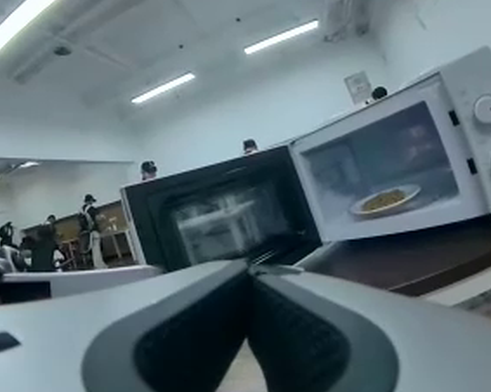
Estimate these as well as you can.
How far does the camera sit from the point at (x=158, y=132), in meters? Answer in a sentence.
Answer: The point at (x=158, y=132) sits 5.004 meters from the camera.
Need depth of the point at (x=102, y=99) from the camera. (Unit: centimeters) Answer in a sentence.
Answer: Looking through the camera, the point at (x=102, y=99) is about 437.7 centimeters away.
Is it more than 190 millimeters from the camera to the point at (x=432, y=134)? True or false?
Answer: true
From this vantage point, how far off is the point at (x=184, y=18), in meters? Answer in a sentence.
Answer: Looking through the camera, the point at (x=184, y=18) is about 3.086 meters away.
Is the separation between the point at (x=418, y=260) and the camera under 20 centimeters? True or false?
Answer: false
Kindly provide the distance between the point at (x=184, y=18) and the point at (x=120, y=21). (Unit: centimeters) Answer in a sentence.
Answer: As the crow flies, the point at (x=184, y=18) to the point at (x=120, y=21) is 90.9 centimeters.
